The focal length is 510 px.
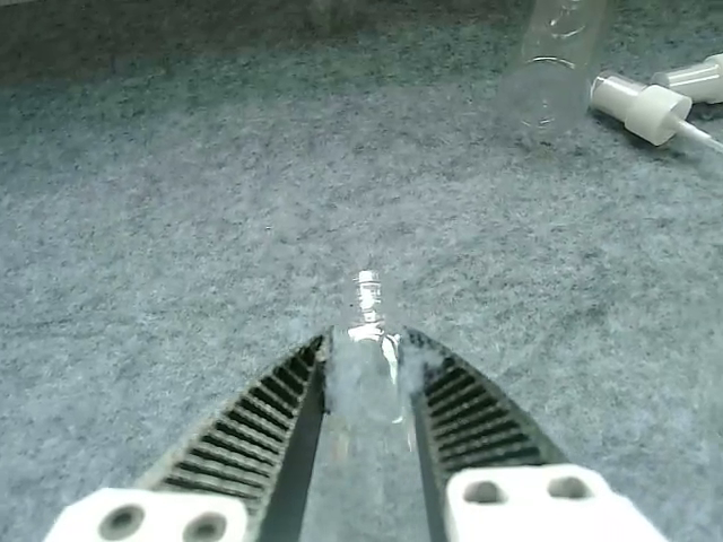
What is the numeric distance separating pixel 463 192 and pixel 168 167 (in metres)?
0.15

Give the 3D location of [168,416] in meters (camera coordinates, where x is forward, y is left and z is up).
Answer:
(0.191, 0.072, -0.054)

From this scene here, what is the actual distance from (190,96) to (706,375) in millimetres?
290

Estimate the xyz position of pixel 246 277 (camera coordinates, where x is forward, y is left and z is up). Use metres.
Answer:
(0.223, 0.050, -0.002)

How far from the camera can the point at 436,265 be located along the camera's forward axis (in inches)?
8.44

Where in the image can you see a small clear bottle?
[368, 374]

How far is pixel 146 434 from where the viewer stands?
18.8cm

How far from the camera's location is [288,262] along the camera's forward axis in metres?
0.23

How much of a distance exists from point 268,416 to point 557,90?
0.783ft

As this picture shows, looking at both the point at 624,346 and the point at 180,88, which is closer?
the point at 624,346

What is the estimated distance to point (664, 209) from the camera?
0.714 feet

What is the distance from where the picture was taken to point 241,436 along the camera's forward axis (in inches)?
3.76

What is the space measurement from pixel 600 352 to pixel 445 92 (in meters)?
0.16

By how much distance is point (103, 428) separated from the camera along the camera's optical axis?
0.19m

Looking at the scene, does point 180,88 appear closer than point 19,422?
No

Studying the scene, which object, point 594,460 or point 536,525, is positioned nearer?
point 536,525

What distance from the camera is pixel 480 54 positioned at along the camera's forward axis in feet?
0.96

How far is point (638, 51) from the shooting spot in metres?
0.28
